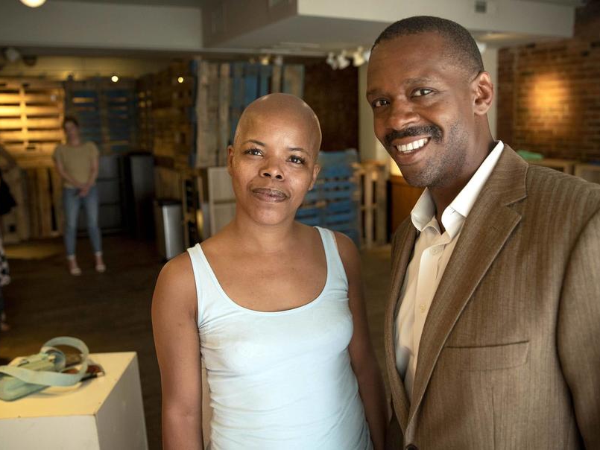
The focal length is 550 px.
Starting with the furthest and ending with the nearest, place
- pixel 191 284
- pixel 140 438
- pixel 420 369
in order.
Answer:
pixel 140 438 > pixel 191 284 > pixel 420 369

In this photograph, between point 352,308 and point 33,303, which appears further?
point 33,303

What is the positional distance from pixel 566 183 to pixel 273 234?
2.78 feet

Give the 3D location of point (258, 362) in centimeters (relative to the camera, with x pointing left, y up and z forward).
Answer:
(11, -37, 148)

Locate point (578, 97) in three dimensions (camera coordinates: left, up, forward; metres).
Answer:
(-3.50, 1.60, 6.77)

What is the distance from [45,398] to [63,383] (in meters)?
0.09

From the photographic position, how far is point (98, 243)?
7.24m

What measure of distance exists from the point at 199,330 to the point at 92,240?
243 inches

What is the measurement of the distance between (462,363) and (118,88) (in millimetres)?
9602

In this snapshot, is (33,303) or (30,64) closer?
(33,303)

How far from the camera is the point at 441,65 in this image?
128 centimetres

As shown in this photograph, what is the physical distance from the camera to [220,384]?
1547 millimetres

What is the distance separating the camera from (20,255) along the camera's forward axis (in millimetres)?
8235

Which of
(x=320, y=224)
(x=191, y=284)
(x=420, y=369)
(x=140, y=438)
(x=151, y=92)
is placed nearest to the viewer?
(x=420, y=369)

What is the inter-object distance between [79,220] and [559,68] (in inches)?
314

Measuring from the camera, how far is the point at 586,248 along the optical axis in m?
0.97

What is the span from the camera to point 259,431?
5.01ft

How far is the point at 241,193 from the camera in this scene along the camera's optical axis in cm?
162

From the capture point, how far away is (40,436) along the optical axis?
2.06 metres

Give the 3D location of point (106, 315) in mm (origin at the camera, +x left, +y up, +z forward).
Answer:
(1917, -896, 5477)

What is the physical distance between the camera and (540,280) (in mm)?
1034

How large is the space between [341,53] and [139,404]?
23.6 feet

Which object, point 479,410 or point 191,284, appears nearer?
point 479,410
